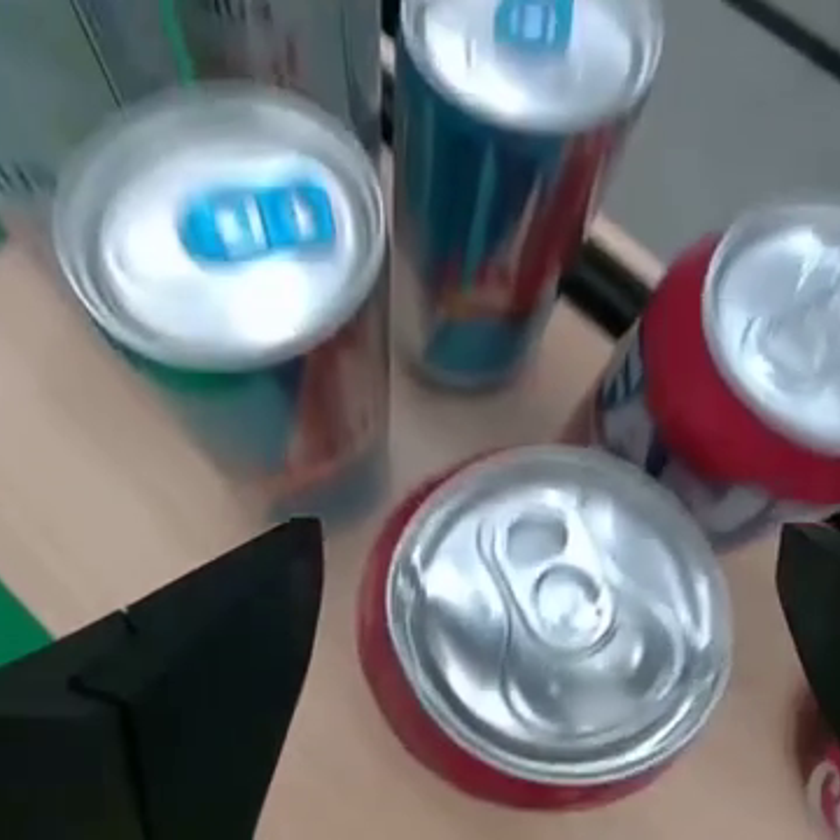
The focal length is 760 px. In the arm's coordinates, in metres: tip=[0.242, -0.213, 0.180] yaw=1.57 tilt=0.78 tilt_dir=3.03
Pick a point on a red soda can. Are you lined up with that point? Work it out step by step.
Red soda can: at (544, 619)
Spot straight below the gripper: (560, 554)
Offset right in the picture: about -0.003 m
Offset up in the picture: about -0.009 m
Picture right, in the arm's axes = (cos(yaw), sin(yaw)) = (cos(1.57), sin(1.57)) = (0.001, 1.000)
Picture up, in the arm's axes = (-sin(yaw), cos(yaw)) = (-1.000, 0.001)
Move = offset right * picture right + offset up * picture up = -0.003 * (0.001, 1.000) + (-0.009) * (-1.000, 0.001) = (0.009, -0.003) m
Target = tip + move = (0.242, -0.213) + (0.009, -0.003) = (0.251, -0.216) m
Distance to move = sqrt(0.009^2 + (-0.003)^2) = 0.009 m
Lined up (within 0.02 m)? 0.009 < 0.02, so yes
